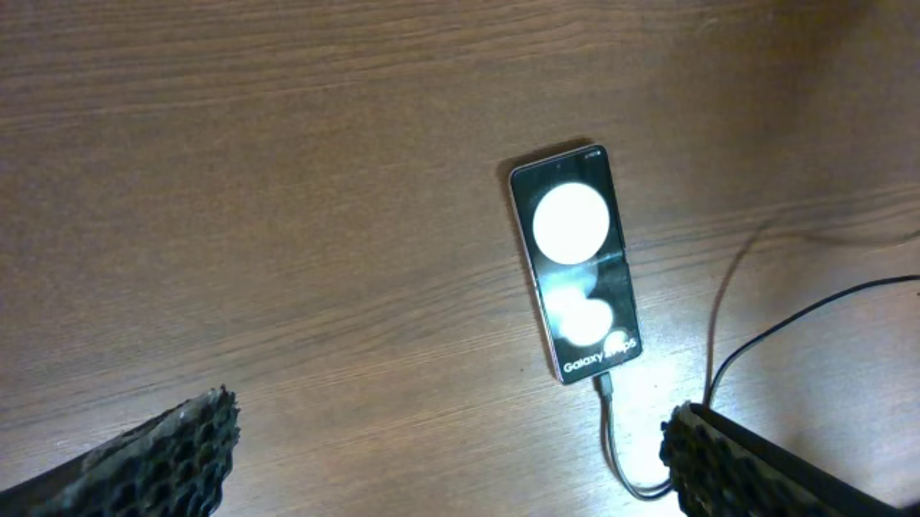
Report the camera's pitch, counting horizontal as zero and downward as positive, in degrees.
Approximately 74°
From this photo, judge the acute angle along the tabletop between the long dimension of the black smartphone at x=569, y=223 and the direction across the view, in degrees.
Approximately 74°
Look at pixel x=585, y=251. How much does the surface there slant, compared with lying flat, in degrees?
Approximately 2°
